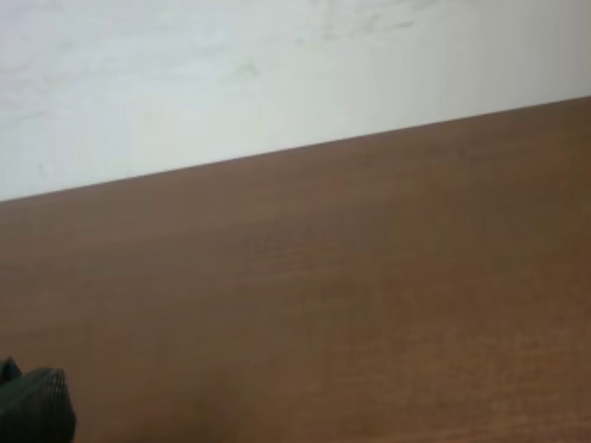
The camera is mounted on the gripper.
1. Give me the depth of pixel column 367, row 287.
38.9 centimeters
2. Which has the larger distance to the camera, the plain white wall near column 223, row 29 or pixel column 344, row 399?
the plain white wall near column 223, row 29
3. Which of pixel column 177, row 178 or pixel column 142, row 246 is the shorter distance from the camera?
pixel column 142, row 246
